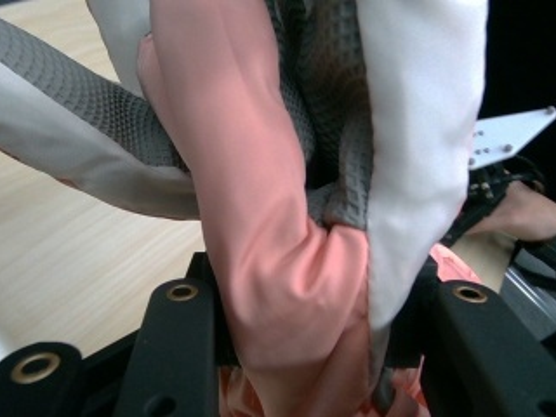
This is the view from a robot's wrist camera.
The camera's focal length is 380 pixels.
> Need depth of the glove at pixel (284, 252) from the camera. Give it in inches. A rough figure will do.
Estimated at 3 in.
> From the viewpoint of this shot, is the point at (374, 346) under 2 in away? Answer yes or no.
no
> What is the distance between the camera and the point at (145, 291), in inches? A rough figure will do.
Around 12 in.
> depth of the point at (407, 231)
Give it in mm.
I'd say 70 mm.
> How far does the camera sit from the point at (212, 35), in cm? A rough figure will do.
I'd say 6 cm.
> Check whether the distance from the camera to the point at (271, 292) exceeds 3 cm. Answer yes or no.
yes
